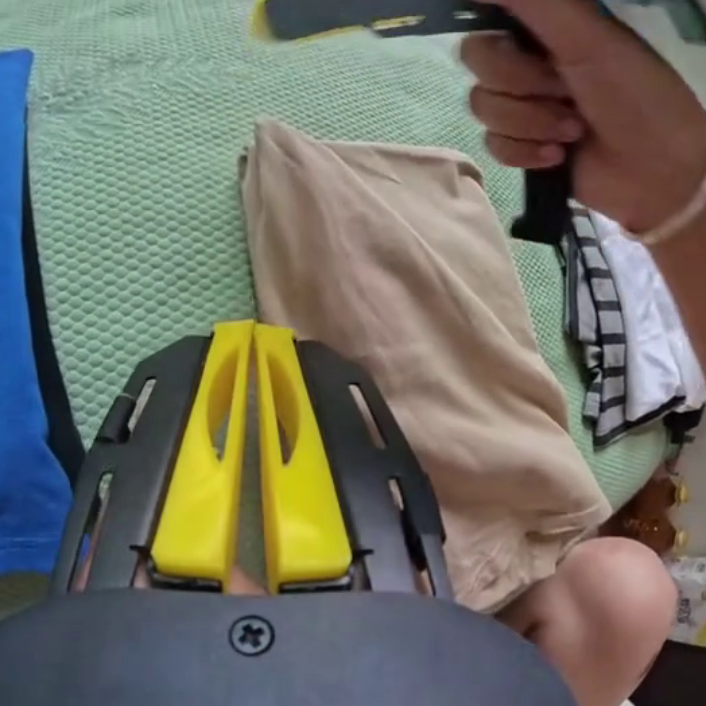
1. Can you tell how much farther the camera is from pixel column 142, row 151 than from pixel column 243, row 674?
22 centimeters
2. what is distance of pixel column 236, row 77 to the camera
32 centimeters
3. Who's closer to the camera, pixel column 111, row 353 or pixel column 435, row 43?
pixel column 111, row 353
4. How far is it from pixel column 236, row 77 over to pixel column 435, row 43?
45 centimeters
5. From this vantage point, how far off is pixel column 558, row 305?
54 centimeters
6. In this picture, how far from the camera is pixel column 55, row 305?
21 centimeters
